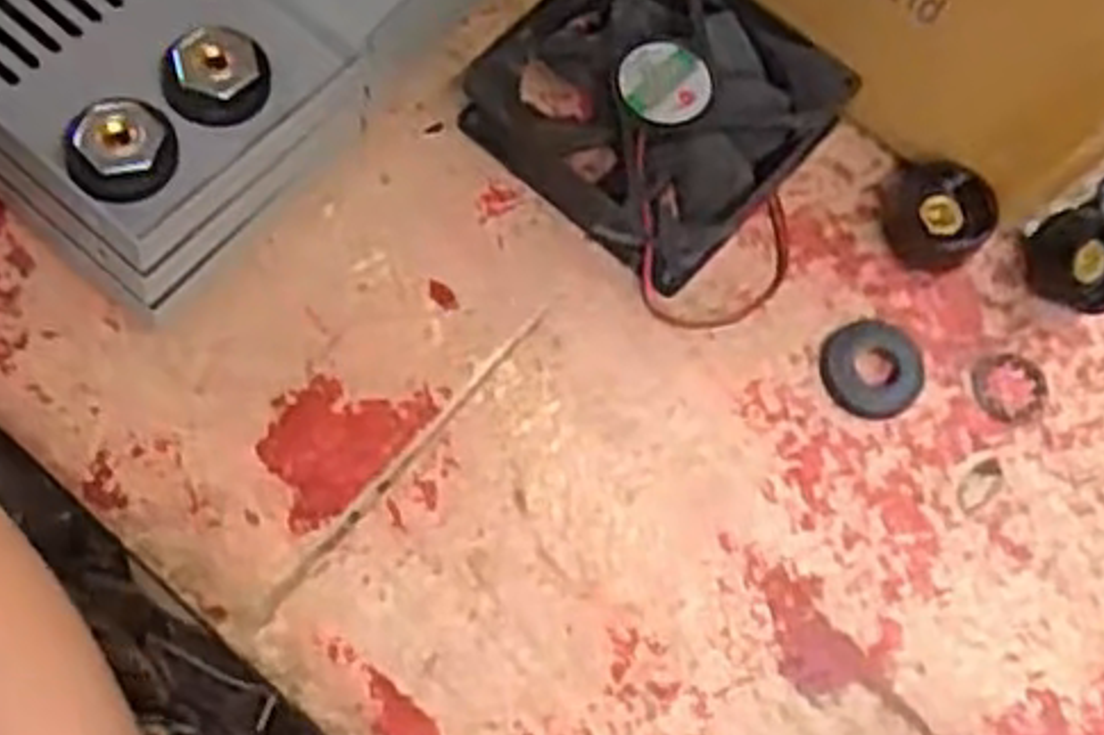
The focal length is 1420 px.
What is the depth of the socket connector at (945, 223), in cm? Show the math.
Opposite edges: (878, 215), (998, 215)
True size ~ 3.8 cm
Apparent size = 998 - 878 = 120 px
Depth = focal length * true size / apparent size = 1420 * 3.8 / 120 = 45.0 cm
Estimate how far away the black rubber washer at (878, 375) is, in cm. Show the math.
Opposite edges: (818, 369), (925, 369)
True size ~ 3.3 cm
Apparent size = 925 - 818 = 107 px
Depth = focal length * true size / apparent size = 1420 * 3.3 / 107 = 43.8 cm
